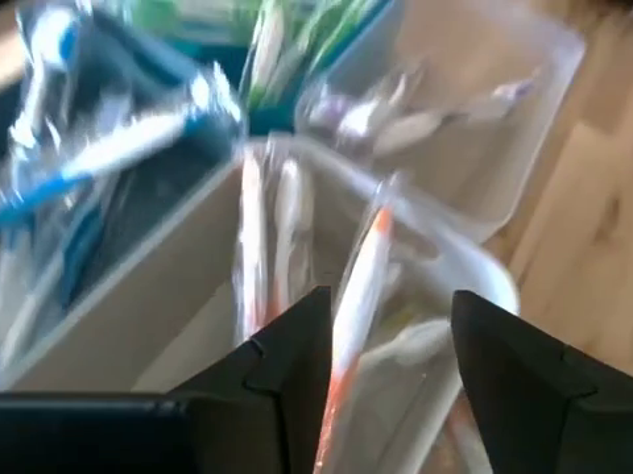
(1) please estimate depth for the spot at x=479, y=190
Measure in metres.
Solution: Around 0.29 metres
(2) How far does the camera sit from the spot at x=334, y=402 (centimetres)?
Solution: Around 17 centimetres
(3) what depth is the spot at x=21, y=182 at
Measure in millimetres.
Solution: Around 206 millimetres
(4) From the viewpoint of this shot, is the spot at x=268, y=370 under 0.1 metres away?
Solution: Yes
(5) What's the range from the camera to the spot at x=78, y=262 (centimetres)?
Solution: Around 22 centimetres
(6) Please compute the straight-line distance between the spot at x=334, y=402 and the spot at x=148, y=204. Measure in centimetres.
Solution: Around 16 centimetres
